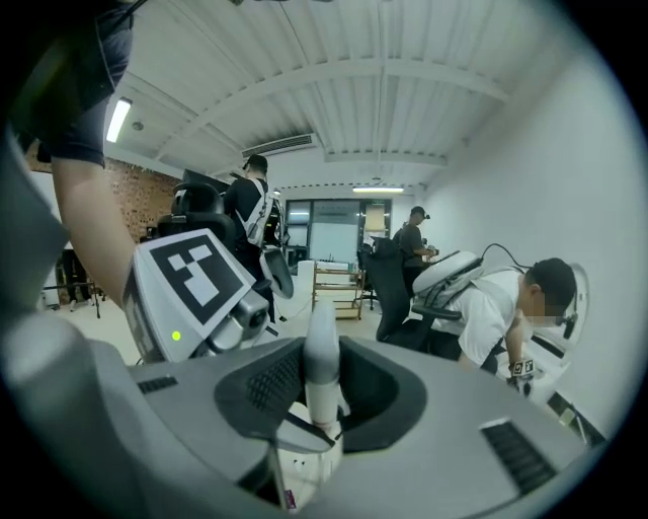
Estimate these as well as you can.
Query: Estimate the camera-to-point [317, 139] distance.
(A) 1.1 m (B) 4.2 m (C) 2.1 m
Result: C
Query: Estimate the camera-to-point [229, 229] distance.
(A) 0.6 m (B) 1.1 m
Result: A
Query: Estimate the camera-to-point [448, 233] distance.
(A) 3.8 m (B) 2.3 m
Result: B
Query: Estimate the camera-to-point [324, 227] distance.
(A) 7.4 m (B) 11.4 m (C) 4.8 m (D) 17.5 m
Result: C
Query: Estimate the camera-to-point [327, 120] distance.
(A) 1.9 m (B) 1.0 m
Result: A
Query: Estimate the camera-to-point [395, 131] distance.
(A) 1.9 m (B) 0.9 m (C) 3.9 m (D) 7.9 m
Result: A
